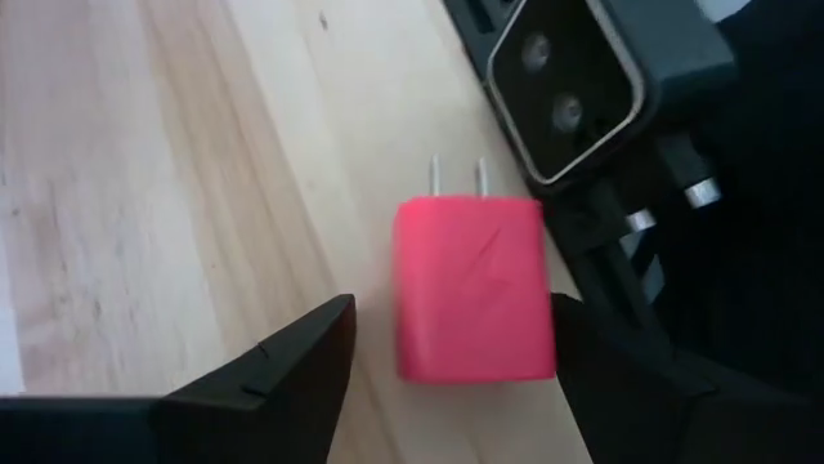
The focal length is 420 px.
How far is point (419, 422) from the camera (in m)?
0.102
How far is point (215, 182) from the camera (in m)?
0.114
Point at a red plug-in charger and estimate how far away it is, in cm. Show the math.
Location: (477, 335)
Endpoints: (469, 196), (477, 381)
Size in the image = sqrt((477 - 469)^2 + (381 - 196)^2) = 185 px
Actual size ≈ 3.8 cm
Distance from the camera = focal length * actual size / size in the image = 420 * 3.8 / 185 = 8.6 cm
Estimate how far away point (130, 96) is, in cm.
11.7
